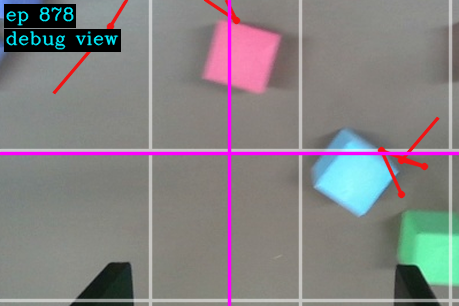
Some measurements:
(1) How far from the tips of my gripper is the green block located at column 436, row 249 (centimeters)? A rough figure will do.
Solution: My estimate: 36 cm.
